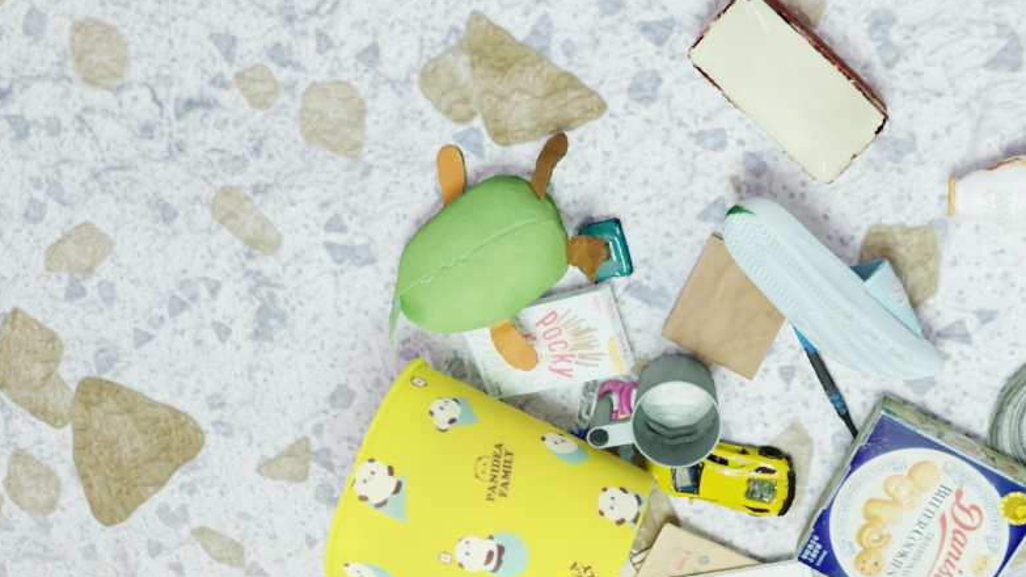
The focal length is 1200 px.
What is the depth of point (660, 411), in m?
1.093
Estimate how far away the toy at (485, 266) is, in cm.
111.8
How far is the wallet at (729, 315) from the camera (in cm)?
113.6
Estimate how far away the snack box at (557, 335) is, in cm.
116.9
